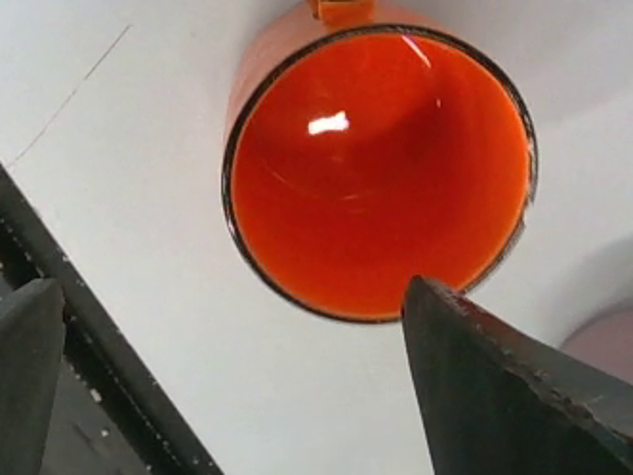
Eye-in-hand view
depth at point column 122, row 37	264 millimeters
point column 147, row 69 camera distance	270 millimeters
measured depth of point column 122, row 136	280 millimeters
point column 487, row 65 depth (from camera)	197 millimeters
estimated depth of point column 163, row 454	358 millimeters
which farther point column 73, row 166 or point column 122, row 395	Point column 122, row 395
